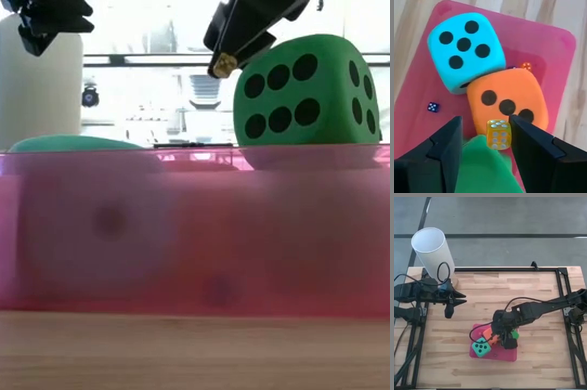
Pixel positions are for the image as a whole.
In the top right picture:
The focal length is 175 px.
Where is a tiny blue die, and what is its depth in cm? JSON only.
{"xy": [431, 107], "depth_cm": 26.9}
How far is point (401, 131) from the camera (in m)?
0.272
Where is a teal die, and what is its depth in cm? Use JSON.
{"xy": [462, 51], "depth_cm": 20.0}
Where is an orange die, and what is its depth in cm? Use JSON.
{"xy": [508, 104], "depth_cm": 18.5}
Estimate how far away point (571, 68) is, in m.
0.268
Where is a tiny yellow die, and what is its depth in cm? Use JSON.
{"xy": [499, 133], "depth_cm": 9.6}
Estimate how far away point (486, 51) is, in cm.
19.8
